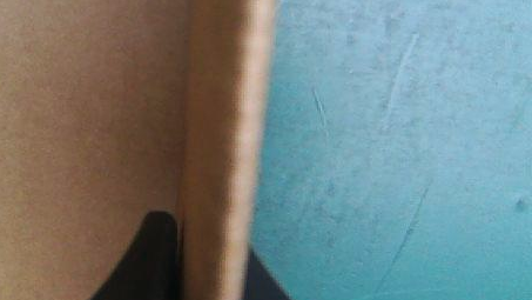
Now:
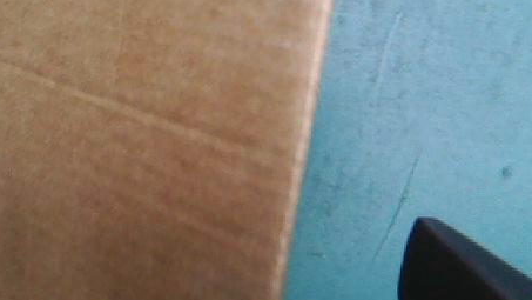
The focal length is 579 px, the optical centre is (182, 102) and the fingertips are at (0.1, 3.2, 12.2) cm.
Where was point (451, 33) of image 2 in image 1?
[472, 56]
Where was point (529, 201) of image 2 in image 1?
out of view
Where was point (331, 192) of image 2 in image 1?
[334, 223]
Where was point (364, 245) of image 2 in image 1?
[367, 276]
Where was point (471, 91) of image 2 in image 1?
[489, 118]
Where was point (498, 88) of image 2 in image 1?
[519, 116]
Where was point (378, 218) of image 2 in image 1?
[383, 249]
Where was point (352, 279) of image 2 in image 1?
out of view
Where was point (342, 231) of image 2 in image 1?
[343, 263]
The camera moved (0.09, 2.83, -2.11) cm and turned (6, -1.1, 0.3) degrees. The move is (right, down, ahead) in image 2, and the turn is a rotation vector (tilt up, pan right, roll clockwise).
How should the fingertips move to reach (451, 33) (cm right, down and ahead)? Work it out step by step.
In image 1: (472, 56)
Lens distortion: small
Corrected for the turn = (472, 56) rotated by (-6, 1.1, -0.3) degrees = (485, 115)
Disparity in y = 115 - 33 = 82 px
Pixels from centre = 115 - 102 = 13 px
Depth = (focal length * move down - pixels from centre * move ahead) / disparity = (579 * 2.83 - 13 * (-2.11)) / 82 = (1638.57 - (-27.43)) / 82 = 1666 / 82 = 20.3 cm
Right of the camera = (x - centre x) * depth / focal length = (451 - 182) * 20.3 / 579 = 9.4 cm
Down from the camera = (y - centre y) * depth / focal length = (33 - 102) * 20.3 / 579 = -2.4 cm
Offset = (right, down, depth) - fingertips = (9.4, -2.4, 20.3) - (0.1, 3.2, 12.2) = (9.3, -5.6, 8.1) cm
Would closing now pinch that exact spot? no
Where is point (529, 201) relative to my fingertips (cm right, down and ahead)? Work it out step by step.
In image 1: out of view, so can't triangulate
Depth by eye ≈ 21.0 cm
Right of the camera ≈ 12.4 cm
Down from the camera ≈ 3.6 cm
Offset = (right, down, depth) - fingertips = (12.4, 3.6, 21.0) - (0.1, 3.2, 12.2) = (12.3, 0.4, 8.8) cm
Would closing now pinch that exact spot? no
